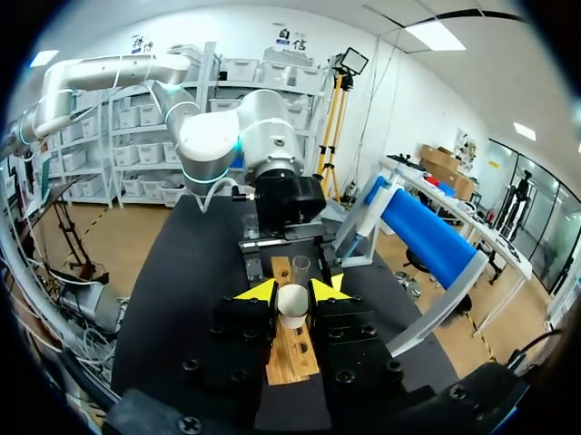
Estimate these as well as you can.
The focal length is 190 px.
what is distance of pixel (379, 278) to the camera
47.3 centimetres

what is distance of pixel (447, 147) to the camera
276.2 centimetres

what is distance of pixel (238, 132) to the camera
29.4 centimetres

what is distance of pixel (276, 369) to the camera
23.6 centimetres

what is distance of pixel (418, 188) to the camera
172.2 centimetres

